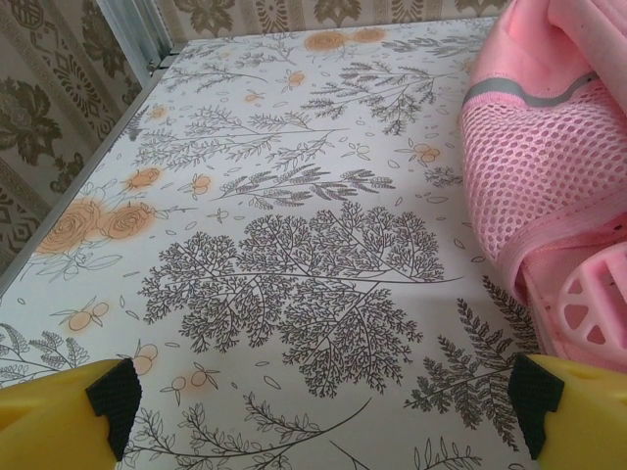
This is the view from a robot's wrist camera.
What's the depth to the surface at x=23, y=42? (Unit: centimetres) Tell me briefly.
The z-distance from the camera to the surface at x=23, y=42 is 30.5 cm.
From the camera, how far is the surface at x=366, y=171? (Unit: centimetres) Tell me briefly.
In camera coordinates, the surface at x=366, y=171 has a depth of 23.4 cm.
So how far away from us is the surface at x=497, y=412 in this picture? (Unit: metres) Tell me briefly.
From the viewpoint of this photo, the surface at x=497, y=412 is 0.142 m away.
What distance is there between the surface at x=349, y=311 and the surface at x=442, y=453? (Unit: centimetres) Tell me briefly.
From the surface at x=349, y=311 to the surface at x=442, y=453 it is 6.7 cm.
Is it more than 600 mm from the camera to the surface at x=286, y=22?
Nope
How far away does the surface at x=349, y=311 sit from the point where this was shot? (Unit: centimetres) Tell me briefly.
The surface at x=349, y=311 appears at a camera distance of 17.7 cm.
